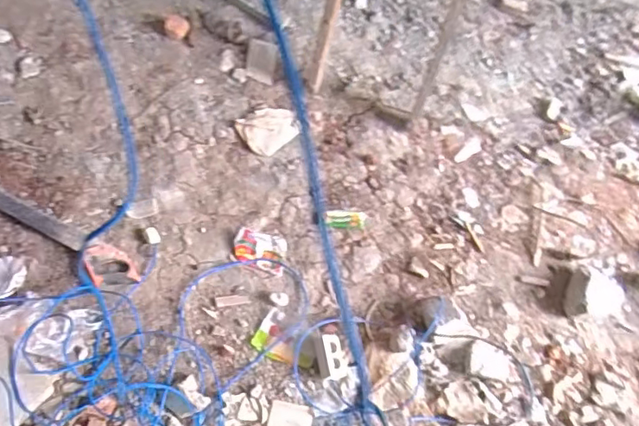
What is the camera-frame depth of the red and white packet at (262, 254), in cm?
163.2
